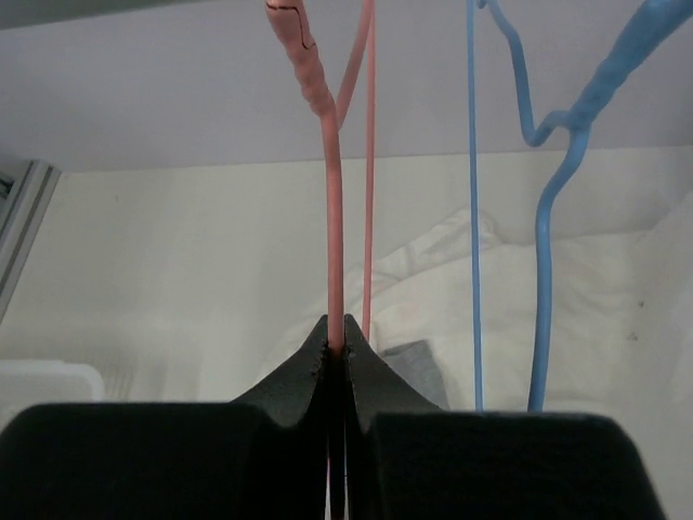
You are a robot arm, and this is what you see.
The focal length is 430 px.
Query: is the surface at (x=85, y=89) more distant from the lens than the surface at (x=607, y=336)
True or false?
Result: true
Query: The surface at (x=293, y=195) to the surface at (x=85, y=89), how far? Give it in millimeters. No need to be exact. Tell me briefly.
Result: I'd say 297 millimetres.
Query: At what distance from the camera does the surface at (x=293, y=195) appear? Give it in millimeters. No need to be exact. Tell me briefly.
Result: Roughly 626 millimetres.
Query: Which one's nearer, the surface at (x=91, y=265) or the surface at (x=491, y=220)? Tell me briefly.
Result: That's the surface at (x=491, y=220).
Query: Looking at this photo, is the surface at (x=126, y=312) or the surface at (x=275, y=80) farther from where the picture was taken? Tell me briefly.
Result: The surface at (x=126, y=312) is the more distant one.
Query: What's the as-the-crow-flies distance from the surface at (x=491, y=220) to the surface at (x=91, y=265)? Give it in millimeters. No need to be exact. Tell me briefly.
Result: It's about 589 millimetres.
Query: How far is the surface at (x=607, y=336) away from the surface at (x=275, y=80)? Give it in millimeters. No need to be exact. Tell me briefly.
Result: That's roughly 475 millimetres.
